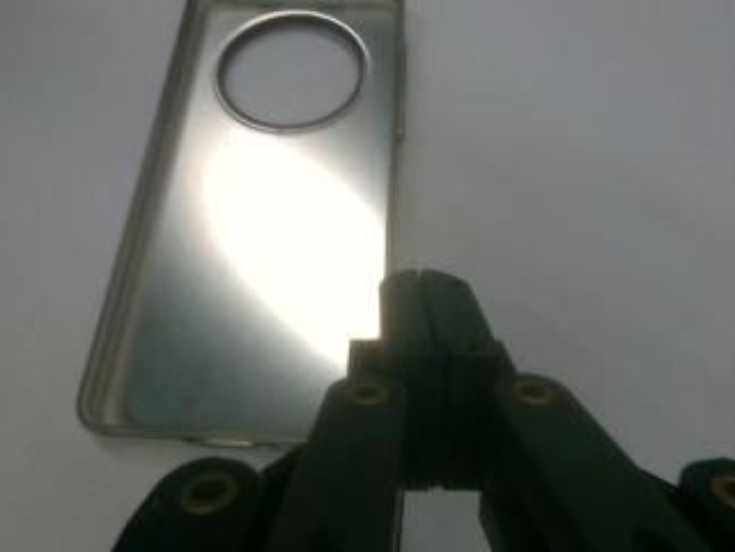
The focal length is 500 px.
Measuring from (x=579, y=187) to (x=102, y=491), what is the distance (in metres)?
0.164

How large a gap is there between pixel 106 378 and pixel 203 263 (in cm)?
4.1

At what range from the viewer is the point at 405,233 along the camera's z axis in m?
0.156

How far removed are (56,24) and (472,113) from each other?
167mm

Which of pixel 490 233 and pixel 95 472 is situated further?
pixel 490 233

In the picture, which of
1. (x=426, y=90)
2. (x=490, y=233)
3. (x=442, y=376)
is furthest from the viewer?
(x=426, y=90)

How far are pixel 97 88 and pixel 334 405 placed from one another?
174 millimetres

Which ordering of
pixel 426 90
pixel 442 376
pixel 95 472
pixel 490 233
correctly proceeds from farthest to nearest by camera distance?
pixel 426 90 → pixel 490 233 → pixel 95 472 → pixel 442 376

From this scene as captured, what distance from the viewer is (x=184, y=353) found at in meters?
0.141

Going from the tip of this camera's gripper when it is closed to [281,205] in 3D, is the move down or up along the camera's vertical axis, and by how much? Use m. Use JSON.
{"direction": "up", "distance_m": 0.029}

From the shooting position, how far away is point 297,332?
0.143 meters

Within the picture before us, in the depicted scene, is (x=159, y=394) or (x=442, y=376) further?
(x=159, y=394)

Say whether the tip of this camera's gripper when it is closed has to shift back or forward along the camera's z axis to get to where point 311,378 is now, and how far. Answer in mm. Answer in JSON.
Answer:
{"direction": "forward", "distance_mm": 25}

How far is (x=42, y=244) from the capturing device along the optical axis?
156 millimetres

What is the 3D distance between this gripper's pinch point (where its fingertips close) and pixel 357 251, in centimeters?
4.6

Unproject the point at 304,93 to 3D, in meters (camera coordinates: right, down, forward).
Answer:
(-0.023, -0.066, 0.181)

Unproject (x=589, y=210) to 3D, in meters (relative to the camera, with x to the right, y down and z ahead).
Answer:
(0.071, -0.021, 0.159)

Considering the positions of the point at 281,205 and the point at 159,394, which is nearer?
the point at 159,394

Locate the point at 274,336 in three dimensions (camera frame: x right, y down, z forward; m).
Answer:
(-0.026, 0.017, 0.142)

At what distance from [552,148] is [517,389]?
0.125m

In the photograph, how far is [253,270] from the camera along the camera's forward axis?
0.151 meters

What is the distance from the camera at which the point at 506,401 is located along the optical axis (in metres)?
0.065

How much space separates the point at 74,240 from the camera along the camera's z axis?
6.16 inches

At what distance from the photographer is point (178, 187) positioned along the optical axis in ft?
0.538

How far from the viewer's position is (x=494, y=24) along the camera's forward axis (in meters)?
0.196

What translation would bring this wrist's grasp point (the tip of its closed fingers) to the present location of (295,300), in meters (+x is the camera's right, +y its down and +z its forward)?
(-0.032, 0.000, 0.035)

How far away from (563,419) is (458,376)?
1.6cm
